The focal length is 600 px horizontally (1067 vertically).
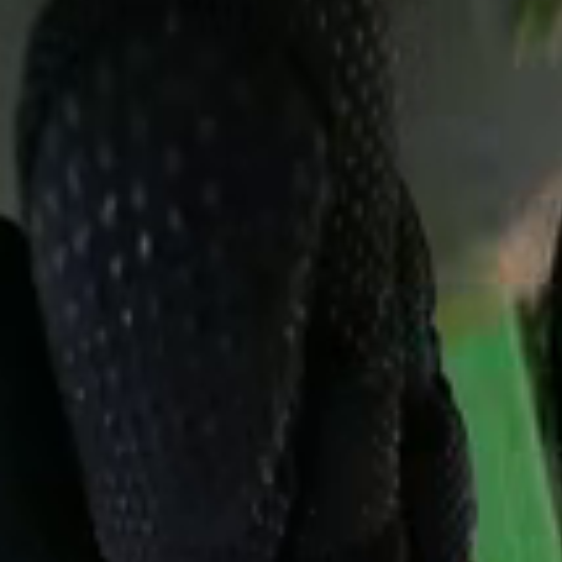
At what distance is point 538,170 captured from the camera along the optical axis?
346mm

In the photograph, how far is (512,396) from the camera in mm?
1352

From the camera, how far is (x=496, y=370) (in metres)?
1.36

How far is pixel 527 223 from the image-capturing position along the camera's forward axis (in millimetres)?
410

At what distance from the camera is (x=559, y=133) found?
319 millimetres

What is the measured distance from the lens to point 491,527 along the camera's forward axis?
1317 millimetres
